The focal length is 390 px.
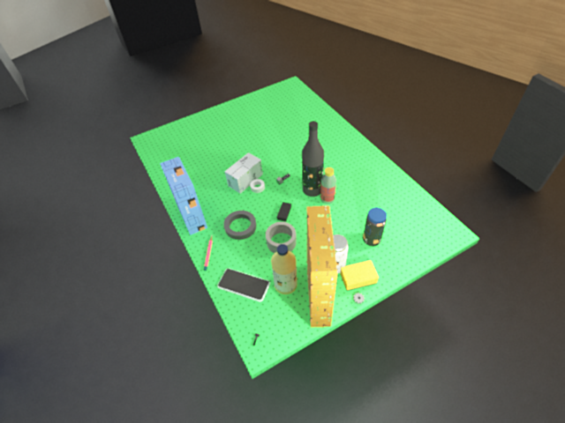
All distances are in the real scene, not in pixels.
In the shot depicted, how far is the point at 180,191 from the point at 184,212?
0.311ft

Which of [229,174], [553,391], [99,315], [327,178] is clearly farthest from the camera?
[99,315]

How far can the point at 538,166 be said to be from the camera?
7.112ft

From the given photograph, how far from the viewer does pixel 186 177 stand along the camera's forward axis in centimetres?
120.3

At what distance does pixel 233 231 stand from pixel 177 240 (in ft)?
3.138

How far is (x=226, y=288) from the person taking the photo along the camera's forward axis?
1.194m

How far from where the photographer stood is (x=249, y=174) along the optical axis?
1.435 meters

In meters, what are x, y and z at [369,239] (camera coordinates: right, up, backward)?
(0.276, -0.088, -1.241)

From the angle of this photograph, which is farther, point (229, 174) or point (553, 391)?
point (553, 391)

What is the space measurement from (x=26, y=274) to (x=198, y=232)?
1.319 metres

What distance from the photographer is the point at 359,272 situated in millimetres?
1170

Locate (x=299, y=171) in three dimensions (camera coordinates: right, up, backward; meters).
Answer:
(0.066, 0.155, -1.506)

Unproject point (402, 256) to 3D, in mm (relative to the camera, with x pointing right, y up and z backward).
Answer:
(381, -142, -1244)

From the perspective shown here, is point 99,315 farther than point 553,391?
Yes

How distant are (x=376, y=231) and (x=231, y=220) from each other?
0.492 meters

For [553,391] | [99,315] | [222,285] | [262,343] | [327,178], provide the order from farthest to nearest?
[99,315]
[553,391]
[327,178]
[222,285]
[262,343]

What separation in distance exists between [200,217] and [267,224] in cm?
22.6

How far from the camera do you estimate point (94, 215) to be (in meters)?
2.313

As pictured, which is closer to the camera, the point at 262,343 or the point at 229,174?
the point at 262,343

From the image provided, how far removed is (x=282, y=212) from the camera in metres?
1.356

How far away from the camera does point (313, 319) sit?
106.7 centimetres

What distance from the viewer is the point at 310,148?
1.261m

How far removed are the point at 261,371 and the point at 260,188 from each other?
2.108 ft
